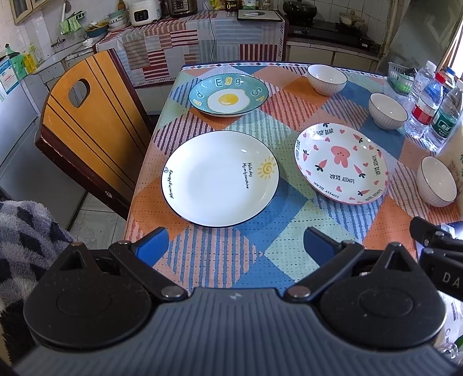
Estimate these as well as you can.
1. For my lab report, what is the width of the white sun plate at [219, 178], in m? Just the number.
0.203
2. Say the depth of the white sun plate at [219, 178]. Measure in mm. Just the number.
391
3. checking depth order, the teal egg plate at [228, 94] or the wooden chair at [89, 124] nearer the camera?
wooden chair
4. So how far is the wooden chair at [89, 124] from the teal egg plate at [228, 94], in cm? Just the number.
36.8
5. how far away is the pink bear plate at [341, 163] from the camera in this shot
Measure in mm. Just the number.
398
